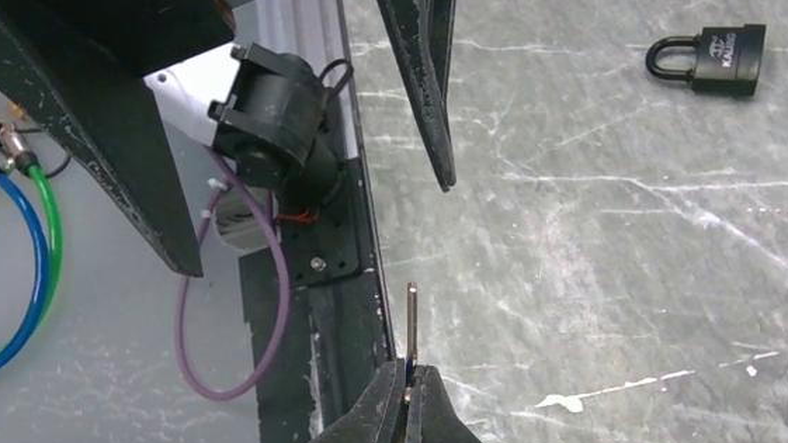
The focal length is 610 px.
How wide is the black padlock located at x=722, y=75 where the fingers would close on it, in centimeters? Edge to edge, the black padlock located at x=722, y=75 spans 5.1 cm.
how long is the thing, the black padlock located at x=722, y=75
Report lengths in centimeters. Along its longest axis, the black padlock located at x=722, y=75 measures 8.7 cm.
